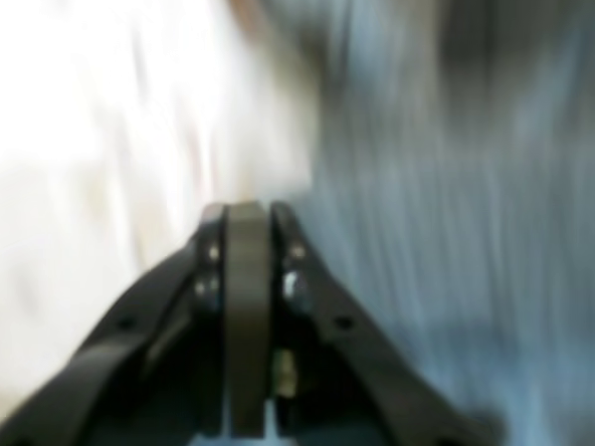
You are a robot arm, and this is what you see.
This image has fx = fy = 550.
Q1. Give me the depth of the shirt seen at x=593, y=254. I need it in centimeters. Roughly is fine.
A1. Roughly 15 centimeters from the viewpoint.

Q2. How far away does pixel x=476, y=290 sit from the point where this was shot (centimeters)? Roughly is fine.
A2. 14 centimeters from the camera.

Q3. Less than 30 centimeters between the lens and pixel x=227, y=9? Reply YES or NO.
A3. YES

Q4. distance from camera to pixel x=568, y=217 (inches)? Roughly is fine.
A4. Close to 6 inches.

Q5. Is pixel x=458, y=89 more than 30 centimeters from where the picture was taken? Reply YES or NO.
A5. NO

